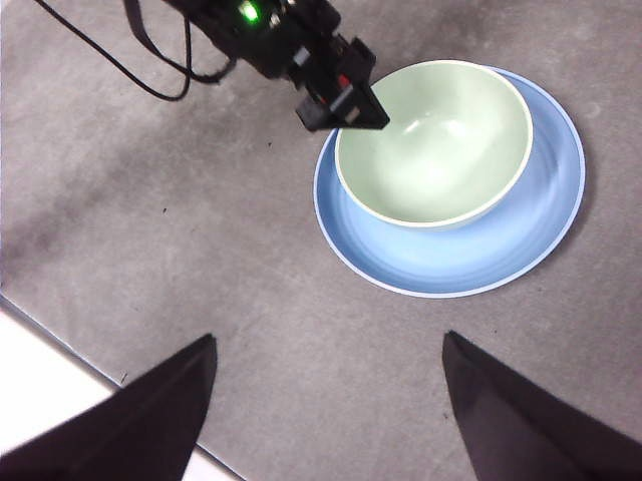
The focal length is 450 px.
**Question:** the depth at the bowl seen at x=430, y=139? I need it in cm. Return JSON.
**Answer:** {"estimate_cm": 38.7}

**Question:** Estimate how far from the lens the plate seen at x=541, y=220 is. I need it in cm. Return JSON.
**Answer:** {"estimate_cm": 33.0}

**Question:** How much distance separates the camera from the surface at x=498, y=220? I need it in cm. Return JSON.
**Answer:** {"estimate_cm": 34.2}

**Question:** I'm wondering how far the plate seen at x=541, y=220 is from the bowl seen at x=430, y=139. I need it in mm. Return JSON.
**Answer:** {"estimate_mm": 114}

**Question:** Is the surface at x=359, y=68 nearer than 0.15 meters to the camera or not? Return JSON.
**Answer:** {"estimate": false}

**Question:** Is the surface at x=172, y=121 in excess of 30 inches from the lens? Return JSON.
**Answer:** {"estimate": false}

